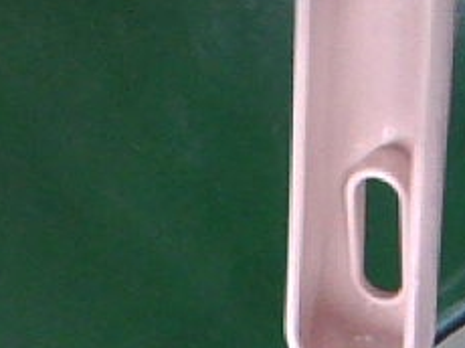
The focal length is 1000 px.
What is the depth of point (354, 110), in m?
0.201
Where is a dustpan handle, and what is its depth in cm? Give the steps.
Pixel: (379, 136)
Edges: (293, 113), (447, 118)
Apparent span = √((447 − 293)² + (118 − 113)²) = 154 px
True span ≈ 3.0 cm
Distance from the camera = focal length × true span / apparent span = 1000 × 3.0 / 154 = 19.5 cm
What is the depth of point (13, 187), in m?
0.372
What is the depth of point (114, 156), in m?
0.342
